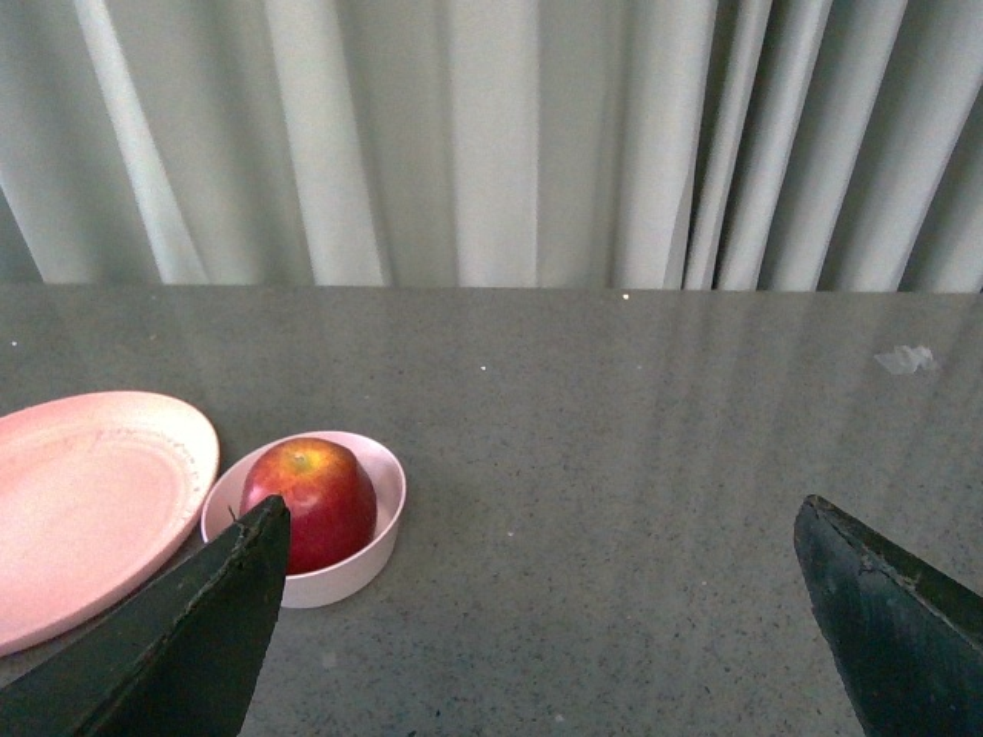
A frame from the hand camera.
Does the plate at pixel (x=91, y=499) lie left or right of the jaws?
Answer:
The plate at pixel (x=91, y=499)? left.
How far must you still advance to be level with the apple at pixel (x=311, y=499)?
Answer:
18.4 cm or so.
Determine the axial distance between the fingertips and the plate at pixel (x=91, y=499).
Answer:
Something like 24.9 cm.
